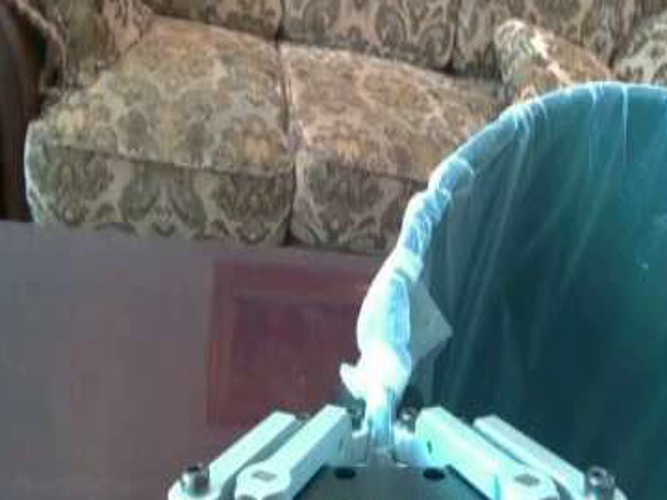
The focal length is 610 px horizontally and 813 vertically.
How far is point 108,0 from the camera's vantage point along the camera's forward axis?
4.344 feet

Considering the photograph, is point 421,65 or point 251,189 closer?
point 251,189

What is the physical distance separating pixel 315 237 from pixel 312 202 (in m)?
0.06

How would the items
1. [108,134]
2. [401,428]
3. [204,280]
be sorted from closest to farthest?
[401,428], [204,280], [108,134]

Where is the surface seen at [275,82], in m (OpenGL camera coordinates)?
(-0.146, 0.314, -1.484)

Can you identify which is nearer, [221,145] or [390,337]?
[390,337]

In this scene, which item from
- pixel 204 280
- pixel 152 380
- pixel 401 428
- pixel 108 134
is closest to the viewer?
pixel 401 428

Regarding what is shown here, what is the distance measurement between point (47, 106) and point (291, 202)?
51.1 centimetres

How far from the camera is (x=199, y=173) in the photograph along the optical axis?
3.996 feet

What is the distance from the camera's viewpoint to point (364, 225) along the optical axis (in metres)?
1.31

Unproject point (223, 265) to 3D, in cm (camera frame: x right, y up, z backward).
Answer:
(-15.9, -1.5, -87.5)

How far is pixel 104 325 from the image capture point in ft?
2.42

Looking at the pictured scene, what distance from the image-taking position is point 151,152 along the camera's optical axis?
1.20 meters

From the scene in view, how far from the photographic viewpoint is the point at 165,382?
0.69 meters

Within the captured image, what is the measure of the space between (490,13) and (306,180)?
2.857 feet

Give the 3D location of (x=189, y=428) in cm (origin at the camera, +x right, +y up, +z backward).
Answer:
(-15.3, -14.1, -65.1)

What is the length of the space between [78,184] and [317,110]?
1.721ft

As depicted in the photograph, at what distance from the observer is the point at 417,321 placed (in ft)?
0.71

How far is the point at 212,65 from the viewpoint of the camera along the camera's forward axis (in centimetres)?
144.8

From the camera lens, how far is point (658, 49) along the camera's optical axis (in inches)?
72.28

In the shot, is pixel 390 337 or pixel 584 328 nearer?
pixel 390 337

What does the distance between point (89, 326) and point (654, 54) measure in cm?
178.2

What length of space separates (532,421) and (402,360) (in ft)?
0.48
